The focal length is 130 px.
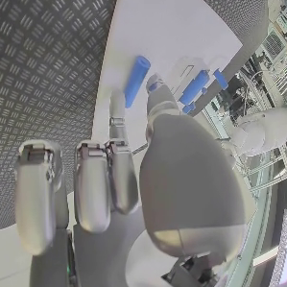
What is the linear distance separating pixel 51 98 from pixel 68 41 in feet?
0.15

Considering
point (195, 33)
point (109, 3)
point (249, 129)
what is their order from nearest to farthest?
point (109, 3) → point (195, 33) → point (249, 129)

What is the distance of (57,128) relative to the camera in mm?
126

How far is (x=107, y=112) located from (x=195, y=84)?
14.7cm

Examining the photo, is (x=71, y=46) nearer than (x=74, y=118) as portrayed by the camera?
Yes

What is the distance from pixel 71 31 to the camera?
6.3 centimetres

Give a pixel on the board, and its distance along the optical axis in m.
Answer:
(173, 26), 0.104 m

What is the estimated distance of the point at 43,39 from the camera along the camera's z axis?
55 millimetres

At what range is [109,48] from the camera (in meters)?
0.09

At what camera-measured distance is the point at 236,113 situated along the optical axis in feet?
5.12

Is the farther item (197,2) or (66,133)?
(66,133)

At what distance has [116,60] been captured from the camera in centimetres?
10.3

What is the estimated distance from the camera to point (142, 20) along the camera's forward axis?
83mm

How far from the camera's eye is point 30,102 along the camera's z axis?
80 mm

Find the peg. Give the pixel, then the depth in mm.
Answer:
(136,80), 118 mm

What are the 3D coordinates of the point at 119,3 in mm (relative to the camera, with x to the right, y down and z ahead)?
(-15, -74, 64)

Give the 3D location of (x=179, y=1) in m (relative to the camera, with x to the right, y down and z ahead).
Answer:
(0.032, -0.098, 0.082)
